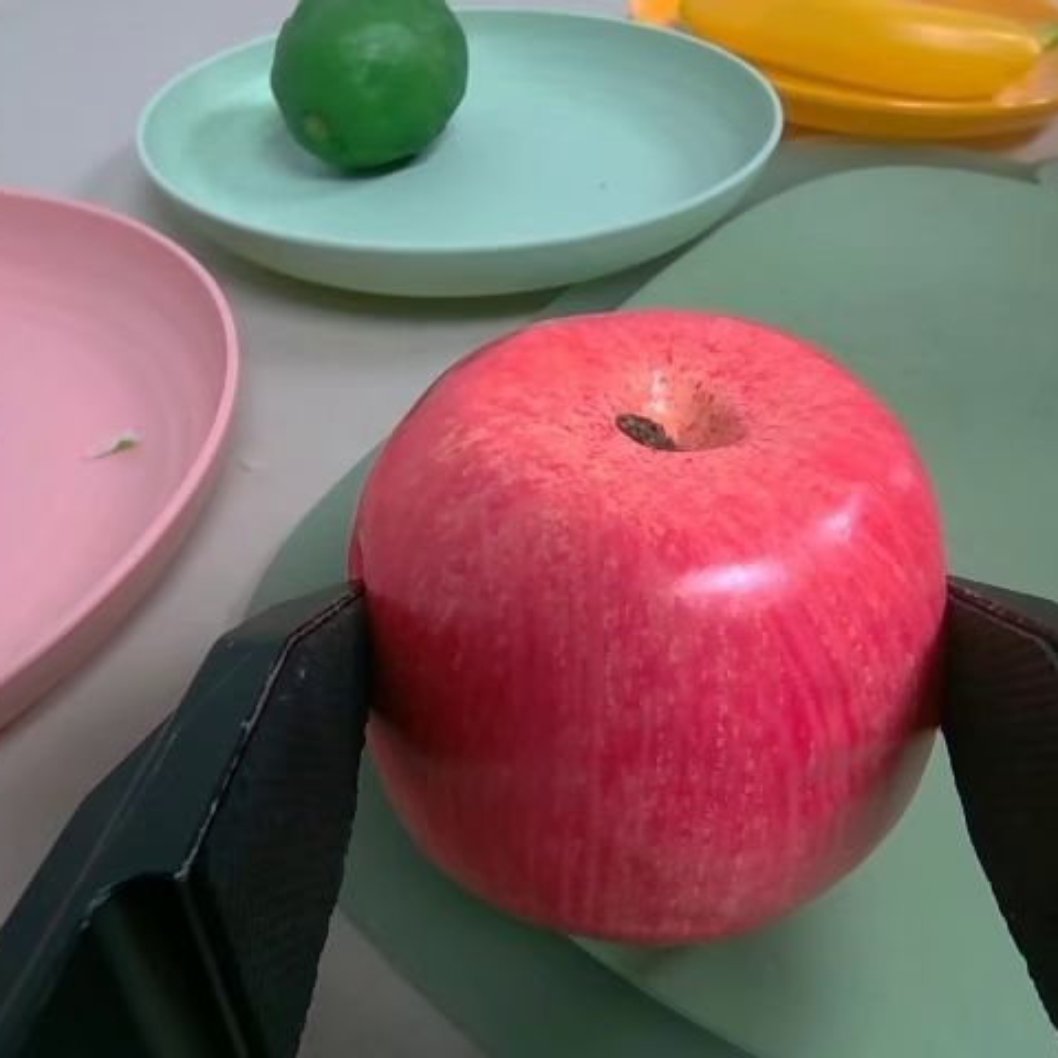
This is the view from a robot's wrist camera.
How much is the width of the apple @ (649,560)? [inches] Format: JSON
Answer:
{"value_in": 2.4}
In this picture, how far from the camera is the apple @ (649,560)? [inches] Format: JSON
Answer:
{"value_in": 3.2}
